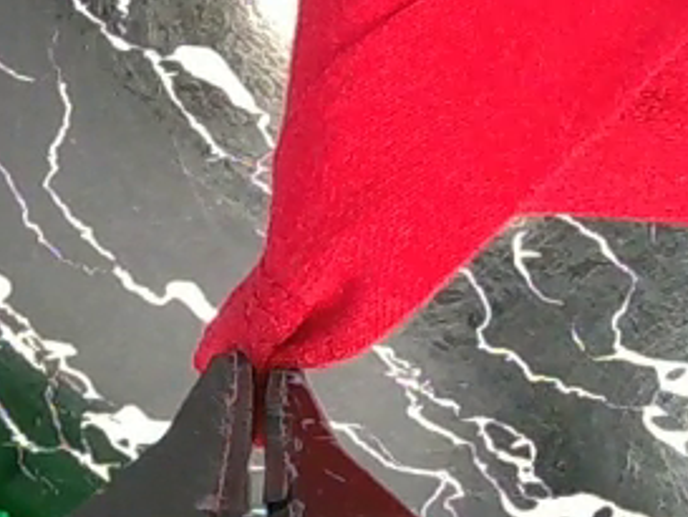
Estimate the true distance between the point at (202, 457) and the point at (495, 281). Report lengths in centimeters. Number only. 19.7
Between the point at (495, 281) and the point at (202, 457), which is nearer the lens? point at (202, 457)
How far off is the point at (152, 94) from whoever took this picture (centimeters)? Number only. 26.2
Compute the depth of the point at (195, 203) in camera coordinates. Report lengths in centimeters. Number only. 27.9
